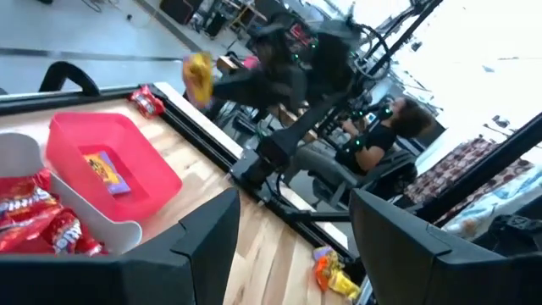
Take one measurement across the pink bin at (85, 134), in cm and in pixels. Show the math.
Physical size ~ 19.9 cm
Opposite edges: (65, 112), (152, 214)
Apparent size = sqrt((152 - 65)**2 + (214 - 112)**2) = 134 px
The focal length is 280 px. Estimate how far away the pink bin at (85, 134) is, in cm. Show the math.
Depth = focal length * physical size / apparent size = 280 * 19.9 / 134 = 41.6 cm
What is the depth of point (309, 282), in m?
0.591
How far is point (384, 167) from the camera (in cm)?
200.7
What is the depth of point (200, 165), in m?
0.657
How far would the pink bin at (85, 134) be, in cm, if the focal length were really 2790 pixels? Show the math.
Depth = focal length * physical size / apparent size = 2790 * 19.9 / 134 = 414.3 cm
